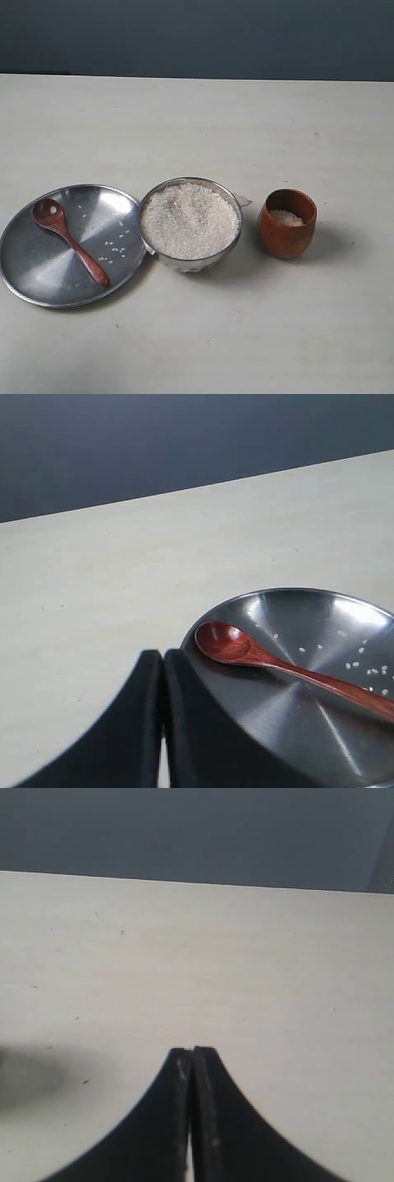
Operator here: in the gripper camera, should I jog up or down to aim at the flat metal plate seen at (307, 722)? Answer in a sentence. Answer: In my own camera frame, to point at the flat metal plate seen at (307, 722) I have to go down.
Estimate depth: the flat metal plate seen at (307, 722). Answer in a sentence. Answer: The flat metal plate seen at (307, 722) lies at roughly 29.5 centimeters from the camera.
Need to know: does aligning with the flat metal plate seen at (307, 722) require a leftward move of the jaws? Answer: No
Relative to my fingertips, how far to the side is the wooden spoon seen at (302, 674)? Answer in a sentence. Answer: The side offset from the fingertips to the wooden spoon seen at (302, 674) works out to 11.0 centimeters to the right.
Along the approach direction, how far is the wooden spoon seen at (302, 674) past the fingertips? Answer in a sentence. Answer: For the fingertips to be even with the wooden spoon seen at (302, 674), the arm must advance 16.5 centimeters.
